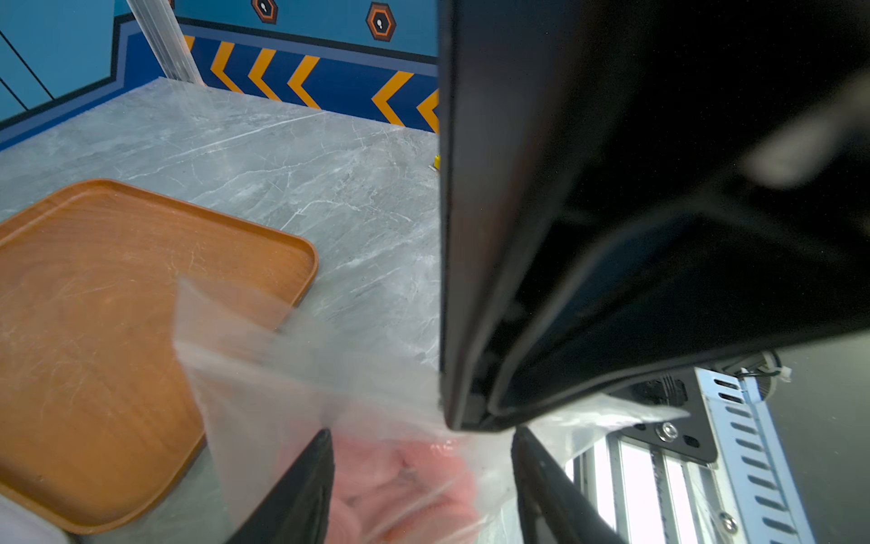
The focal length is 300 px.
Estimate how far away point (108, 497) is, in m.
0.181
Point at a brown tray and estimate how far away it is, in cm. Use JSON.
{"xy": [101, 424], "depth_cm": 20.4}
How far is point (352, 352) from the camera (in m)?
0.246
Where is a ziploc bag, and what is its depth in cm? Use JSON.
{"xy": [391, 492], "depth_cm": 18.5}
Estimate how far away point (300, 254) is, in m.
0.301
